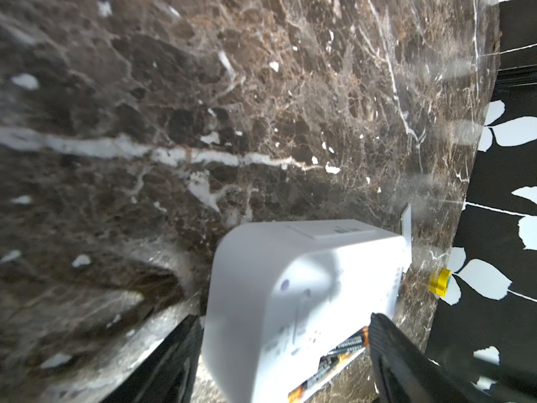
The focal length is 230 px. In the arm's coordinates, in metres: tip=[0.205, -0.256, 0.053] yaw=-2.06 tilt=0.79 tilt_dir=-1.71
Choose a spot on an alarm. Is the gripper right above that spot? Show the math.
Alarm: pixel (296, 279)
Where the gripper would land: (281, 323)
Offset right in the picture ≈ 0.000 m
Offset up in the picture ≈ 0.023 m
Picture right, in the arm's axes = (cos(yaw), sin(yaw)) = (cos(-2.06), sin(-2.06)) = (-0.470, -0.883)
Picture up, in the arm's axes = (-sin(yaw), cos(yaw)) = (0.883, -0.470)
Move = offset right × picture right + offset up × picture up = 0.000 × (-0.470, -0.883) + 0.023 × (0.883, -0.470) = (0.020, -0.011) m
Target = tip + move = (0.205, -0.256) + (0.020, -0.011) = (0.225, -0.267) m
Length of the move = √(0.020² + (-0.011)²) = 0.023 m
Lined up (within 0.02 m)? 0.023 ≥ 0.02, so no
